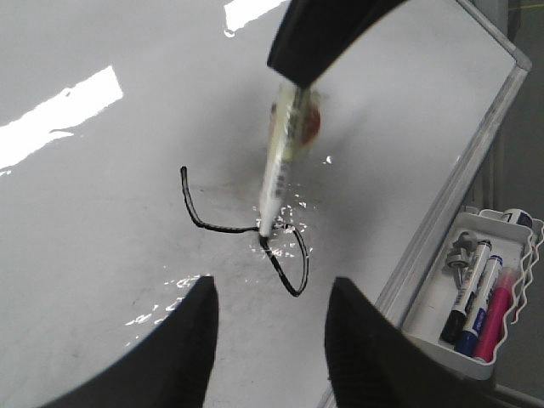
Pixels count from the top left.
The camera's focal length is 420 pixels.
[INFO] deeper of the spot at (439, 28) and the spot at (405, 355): The spot at (439, 28).
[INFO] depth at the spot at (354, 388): 8.7cm.
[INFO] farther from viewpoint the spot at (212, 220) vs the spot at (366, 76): The spot at (366, 76).
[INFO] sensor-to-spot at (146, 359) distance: 7.3cm.
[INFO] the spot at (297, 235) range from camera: 26.7cm.
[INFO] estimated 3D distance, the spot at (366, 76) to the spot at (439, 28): 16.9cm.
